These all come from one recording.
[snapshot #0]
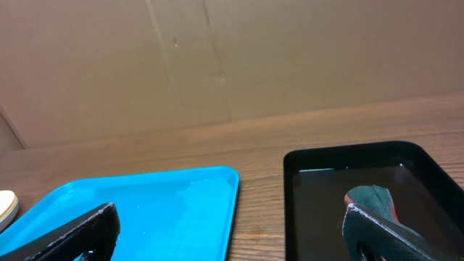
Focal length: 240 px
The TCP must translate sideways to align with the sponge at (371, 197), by 165 mm to the right.
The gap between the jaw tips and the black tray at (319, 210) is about 257 mm.
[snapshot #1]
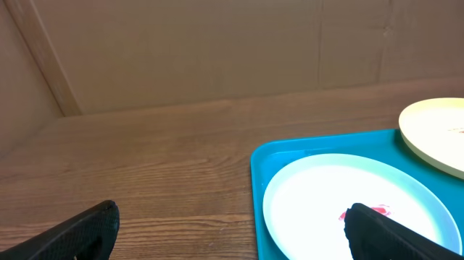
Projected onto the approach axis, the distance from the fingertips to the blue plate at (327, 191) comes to 166 mm.
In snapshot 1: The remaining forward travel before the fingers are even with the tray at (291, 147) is 265 mm.
